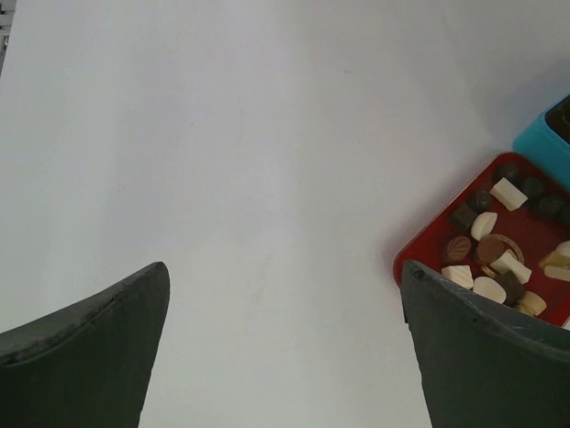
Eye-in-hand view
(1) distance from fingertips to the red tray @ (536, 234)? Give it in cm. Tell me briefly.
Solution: The Euclidean distance from the gripper fingertips to the red tray @ (536, 234) is 42.1 cm.
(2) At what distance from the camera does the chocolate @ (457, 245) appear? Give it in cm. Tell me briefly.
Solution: Along the camera's viewing axis, the chocolate @ (457, 245) is 42.7 cm out.
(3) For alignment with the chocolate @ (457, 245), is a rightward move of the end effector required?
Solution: Yes
